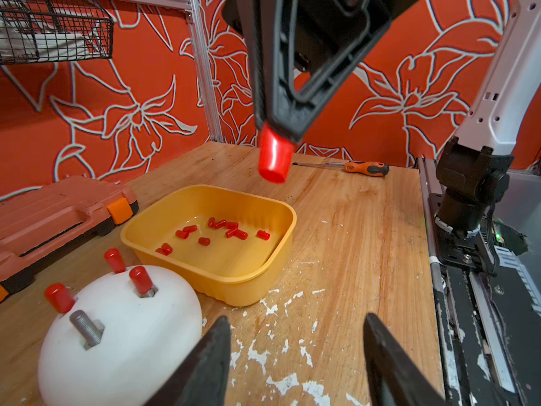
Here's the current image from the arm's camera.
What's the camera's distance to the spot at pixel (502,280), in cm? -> 29.2 cm.
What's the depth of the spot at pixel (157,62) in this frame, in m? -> 0.692 m.
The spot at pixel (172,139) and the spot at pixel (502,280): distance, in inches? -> 34.1 in.
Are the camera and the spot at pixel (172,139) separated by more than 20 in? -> Yep.
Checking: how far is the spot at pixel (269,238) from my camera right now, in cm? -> 40.7 cm.
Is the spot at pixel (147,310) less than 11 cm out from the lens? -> Nope.
